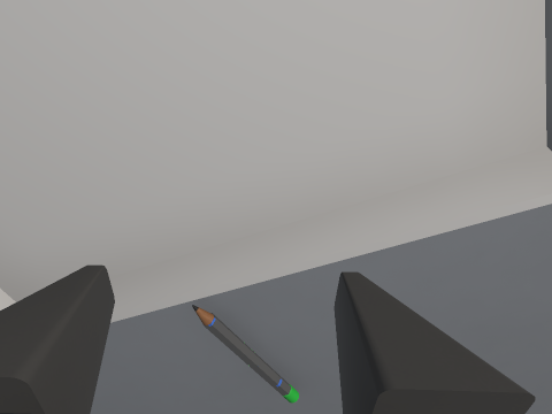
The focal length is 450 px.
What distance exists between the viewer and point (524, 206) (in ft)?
0.626

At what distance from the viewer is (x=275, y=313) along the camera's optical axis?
283mm

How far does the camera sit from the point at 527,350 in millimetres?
313

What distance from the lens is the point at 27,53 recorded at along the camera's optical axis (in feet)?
0.569

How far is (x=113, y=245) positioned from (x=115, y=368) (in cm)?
12.8

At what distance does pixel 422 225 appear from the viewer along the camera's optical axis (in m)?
0.199

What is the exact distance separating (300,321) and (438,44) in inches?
7.17

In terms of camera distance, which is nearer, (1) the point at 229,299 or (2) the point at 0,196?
(2) the point at 0,196

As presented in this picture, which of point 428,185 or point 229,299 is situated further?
point 229,299

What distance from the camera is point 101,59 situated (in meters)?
0.176

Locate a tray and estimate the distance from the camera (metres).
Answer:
(219,136), 0.199 metres

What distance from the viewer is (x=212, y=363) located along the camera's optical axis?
31.7 cm

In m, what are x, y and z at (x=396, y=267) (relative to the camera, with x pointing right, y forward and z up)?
(0.068, 0.259, -0.034)

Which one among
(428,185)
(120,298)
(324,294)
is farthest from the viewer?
(324,294)

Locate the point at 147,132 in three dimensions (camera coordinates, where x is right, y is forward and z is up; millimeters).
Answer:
(-57, 197, 33)

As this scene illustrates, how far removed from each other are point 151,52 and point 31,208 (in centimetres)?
10.8

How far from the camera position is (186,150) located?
0.667ft

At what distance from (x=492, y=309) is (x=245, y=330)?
0.508 feet

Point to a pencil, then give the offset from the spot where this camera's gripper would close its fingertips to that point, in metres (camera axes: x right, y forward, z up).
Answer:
(246, 354), offset (-0.004, 0.161, -0.073)
